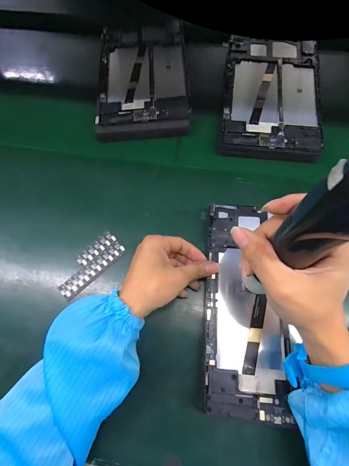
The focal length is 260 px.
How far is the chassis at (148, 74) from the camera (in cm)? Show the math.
Edges: (144, 27), (143, 139)
Real span ≈ 19.6 cm
Span in pixels = √((144 - 143)² + (139 - 27)²) = 112 px
Distance from the camera = focal length · real span / span in pixels = 260 · 19.6 / 112 = 45.5 cm
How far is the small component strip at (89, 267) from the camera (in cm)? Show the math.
Edges: (59, 291), (117, 240)
Real span ≈ 10.6 cm
Span in pixels = √((117 - 59)² + (291 - 240)²) = 77 px
Distance from the camera = focal length · real span / span in pixels = 260 · 10.6 / 77 = 35.8 cm
